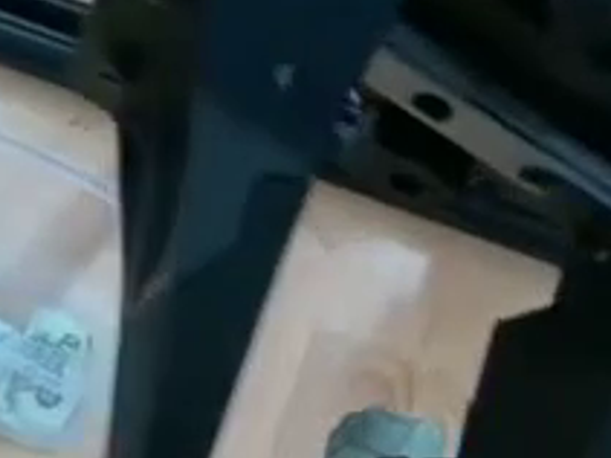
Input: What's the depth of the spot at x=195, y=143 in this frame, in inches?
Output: About 4.2 inches
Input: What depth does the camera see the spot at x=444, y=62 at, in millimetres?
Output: About 133 millimetres
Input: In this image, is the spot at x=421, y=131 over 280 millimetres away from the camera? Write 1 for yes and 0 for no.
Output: 0
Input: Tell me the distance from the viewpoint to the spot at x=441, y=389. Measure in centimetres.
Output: About 37.7 centimetres
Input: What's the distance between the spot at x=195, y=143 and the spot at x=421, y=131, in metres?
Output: About 0.054 metres
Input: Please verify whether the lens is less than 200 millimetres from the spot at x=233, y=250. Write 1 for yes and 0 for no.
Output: 1
